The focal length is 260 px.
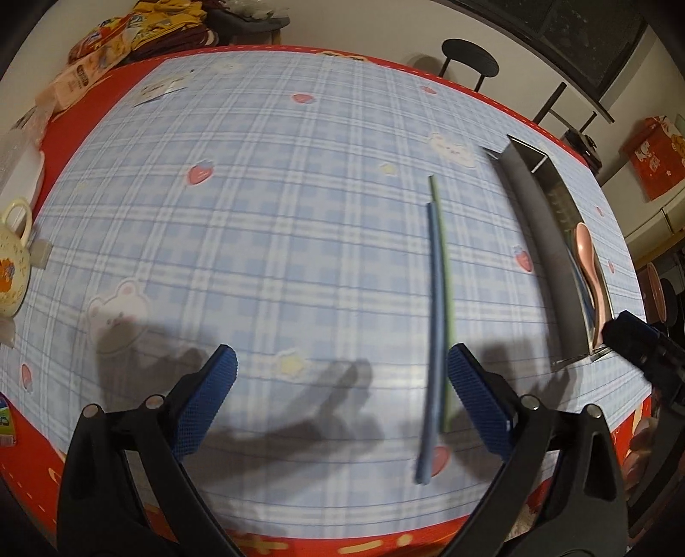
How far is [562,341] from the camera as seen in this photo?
0.20 metres

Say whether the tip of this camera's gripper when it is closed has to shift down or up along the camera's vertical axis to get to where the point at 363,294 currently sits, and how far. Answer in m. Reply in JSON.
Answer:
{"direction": "up", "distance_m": 0.022}

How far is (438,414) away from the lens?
0.513 ft

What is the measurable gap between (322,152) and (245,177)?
3.02 inches

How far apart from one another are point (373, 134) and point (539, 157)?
0.853 feet

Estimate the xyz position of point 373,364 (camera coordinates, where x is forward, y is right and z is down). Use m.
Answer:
(0.164, 0.020, 0.058)

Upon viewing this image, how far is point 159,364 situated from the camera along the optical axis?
0.445ft

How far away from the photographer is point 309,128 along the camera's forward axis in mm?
243

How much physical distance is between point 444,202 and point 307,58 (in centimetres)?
34.6

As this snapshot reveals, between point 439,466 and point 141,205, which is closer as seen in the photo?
point 439,466

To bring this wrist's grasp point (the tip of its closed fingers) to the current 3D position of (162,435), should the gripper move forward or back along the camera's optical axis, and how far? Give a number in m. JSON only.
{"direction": "back", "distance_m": 0.082}

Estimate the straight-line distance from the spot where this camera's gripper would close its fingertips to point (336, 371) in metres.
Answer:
0.04

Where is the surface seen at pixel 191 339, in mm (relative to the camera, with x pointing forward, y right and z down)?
(147, -98, 42)

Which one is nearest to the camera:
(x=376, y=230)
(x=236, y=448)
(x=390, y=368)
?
(x=236, y=448)

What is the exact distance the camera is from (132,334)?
0.14m

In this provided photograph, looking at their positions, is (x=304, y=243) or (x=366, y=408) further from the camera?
(x=304, y=243)

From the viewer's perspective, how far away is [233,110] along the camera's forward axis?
0.24 metres

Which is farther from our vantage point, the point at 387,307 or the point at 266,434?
the point at 387,307

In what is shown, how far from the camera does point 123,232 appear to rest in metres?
0.16

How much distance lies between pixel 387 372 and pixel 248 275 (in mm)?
114

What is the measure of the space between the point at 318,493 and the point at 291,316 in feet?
0.39

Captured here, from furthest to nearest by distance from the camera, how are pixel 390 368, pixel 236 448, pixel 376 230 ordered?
pixel 376 230 > pixel 390 368 > pixel 236 448

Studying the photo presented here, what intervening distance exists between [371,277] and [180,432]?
15.5cm

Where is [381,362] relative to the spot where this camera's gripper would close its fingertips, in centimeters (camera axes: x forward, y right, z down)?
(3.5, 2.5, 2.2)

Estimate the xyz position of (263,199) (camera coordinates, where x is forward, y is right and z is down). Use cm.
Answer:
(19.8, -6.3, -6.0)

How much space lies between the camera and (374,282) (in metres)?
0.19

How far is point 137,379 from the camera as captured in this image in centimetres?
12.7
